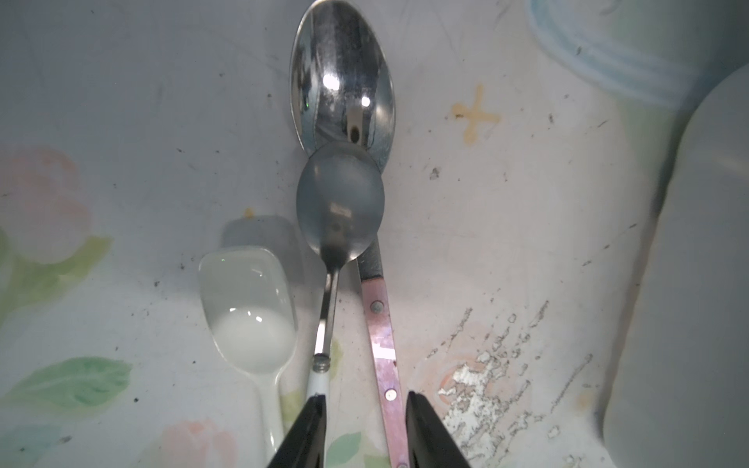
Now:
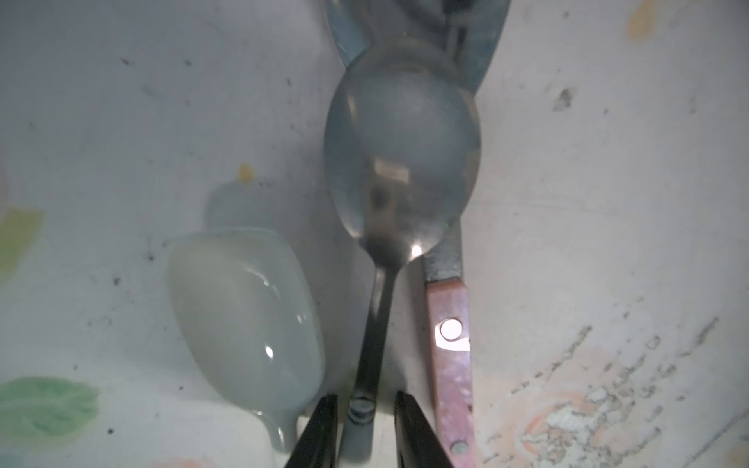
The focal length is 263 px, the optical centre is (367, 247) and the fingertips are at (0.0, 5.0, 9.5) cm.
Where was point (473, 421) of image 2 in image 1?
[398, 374]
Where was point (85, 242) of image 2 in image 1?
[138, 257]
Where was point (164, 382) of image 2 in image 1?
[182, 358]
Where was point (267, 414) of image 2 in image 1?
[257, 378]
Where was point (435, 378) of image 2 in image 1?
[371, 343]
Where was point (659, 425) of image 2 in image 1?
[528, 378]
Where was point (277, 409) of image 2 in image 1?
[265, 373]
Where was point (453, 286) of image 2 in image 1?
[376, 279]
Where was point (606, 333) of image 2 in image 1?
[481, 313]
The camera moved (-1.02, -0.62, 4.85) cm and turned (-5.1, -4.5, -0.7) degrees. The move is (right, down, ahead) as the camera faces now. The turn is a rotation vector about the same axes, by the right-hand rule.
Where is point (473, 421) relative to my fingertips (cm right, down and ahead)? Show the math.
In image 1: (398, 374)
Lens distortion: small
With the camera's turn undone = (398, 374) rotated by (5.1, 4.5, 0.7) degrees = (416, 348)
Parallax in y = 348 - 421 = -73 px
Pixels from centre = 348 - 247 = 101 px
Depth = (focal length · move down - pixels from centre · move ahead) / parallax = (263 · (-0.62) - 101 · 4.85) / (-73) = (-163.06 - 489.85) / (-73) = -652.91 / (-73) = 8.9 cm
Right of the camera ≈ 3.6 cm
Down from the camera ≈ 5.5 cm
From the fingertips = (right, down, depth) - fingertips = (3.6, 5.5, 8.9) - (0.0, 5.0, 9.5) = (3.6, 0.5, -0.6) cm
Is that point where the fingertips would close? maybe
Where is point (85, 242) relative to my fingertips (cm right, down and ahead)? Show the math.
In image 1: (138, 257)
Lens distortion: small
With the camera's turn undone = (138, 257) rotated by (5.1, 4.5, 0.7) degrees = (172, 231)
Parallax in x = 172 - 85 = 87 px
Pixels from centre = 172 - 367 = -195 px
Depth = (focal length · move right - pixels from centre · move ahead) / parallax = (263 · (-1.02) - (-195) · 4.85) / 87 = (-268.26 - (-945.75)) / 87 = 677.49 / 87 = 7.8 cm
Right of the camera = (x - centre x) · depth / focal length = (85 - 367) · 7.8 / 263 = -8.4 cm
Down from the camera = (y - centre y) · depth / focal length = (242 - 247) · 7.8 / 263 = -0.1 cm
From the fingertips = (right, down, depth) - fingertips = (-8.4, -0.1, 7.8) - (0.0, 5.0, 9.5) = (-8.4, -5.1, -1.7) cm
Is that point where the fingertips would close? no
